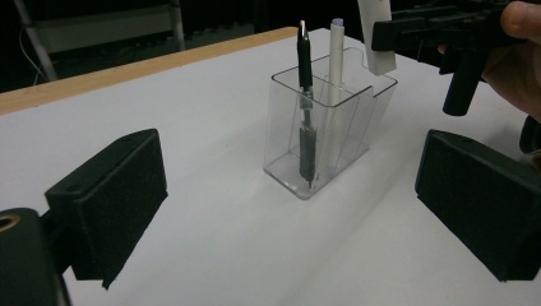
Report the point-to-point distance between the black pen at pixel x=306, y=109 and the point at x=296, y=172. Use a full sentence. The Euclidean distance from the black pen at pixel x=306, y=109 to the point at x=296, y=172 measures 7 centimeters.
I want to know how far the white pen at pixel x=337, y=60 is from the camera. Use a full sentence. Measured from the camera, the white pen at pixel x=337, y=60 is 27 centimeters away.
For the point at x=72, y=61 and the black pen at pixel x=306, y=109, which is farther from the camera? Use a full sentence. Given the point at x=72, y=61 and the black pen at pixel x=306, y=109, the farther one from the lens is the point at x=72, y=61.
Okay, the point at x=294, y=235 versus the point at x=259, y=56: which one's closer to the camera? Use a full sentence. Measured from the camera, the closer of the point at x=294, y=235 and the point at x=259, y=56 is the point at x=294, y=235.
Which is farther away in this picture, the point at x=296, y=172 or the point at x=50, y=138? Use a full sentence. Of the point at x=296, y=172 and the point at x=50, y=138, the camera is farther from the point at x=50, y=138.
